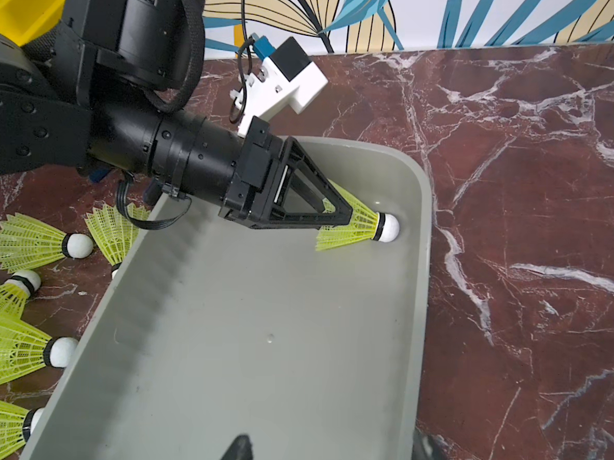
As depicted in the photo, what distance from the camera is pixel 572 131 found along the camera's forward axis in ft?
1.236

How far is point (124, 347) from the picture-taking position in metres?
0.314

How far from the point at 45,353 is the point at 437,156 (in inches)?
17.11

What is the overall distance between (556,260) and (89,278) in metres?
0.480

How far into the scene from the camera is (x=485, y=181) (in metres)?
0.364

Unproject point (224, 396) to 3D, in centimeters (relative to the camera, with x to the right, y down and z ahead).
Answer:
(-6.9, 13.4, 29.6)

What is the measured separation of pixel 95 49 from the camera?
0.218 metres

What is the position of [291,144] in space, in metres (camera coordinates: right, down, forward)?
(-0.010, -0.058, 0.266)

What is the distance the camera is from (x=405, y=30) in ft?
1.740

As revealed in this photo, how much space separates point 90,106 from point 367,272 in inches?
9.47

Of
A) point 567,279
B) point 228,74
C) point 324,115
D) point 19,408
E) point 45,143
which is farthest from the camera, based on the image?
point 228,74

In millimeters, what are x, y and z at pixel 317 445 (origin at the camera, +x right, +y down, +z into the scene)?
(9, 155, 260)

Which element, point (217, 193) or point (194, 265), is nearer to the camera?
point (217, 193)

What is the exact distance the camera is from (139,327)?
1.076 feet

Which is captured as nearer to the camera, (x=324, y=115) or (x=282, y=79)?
(x=282, y=79)

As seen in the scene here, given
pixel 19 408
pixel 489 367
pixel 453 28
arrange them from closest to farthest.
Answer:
pixel 489 367, pixel 19 408, pixel 453 28

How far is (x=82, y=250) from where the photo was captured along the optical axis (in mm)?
410

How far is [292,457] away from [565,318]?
24.6cm

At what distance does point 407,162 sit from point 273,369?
209 millimetres

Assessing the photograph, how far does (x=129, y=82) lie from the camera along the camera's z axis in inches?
9.73

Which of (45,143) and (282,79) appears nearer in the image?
(45,143)

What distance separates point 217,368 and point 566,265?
324 mm

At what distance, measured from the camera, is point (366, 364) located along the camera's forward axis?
28.4 cm
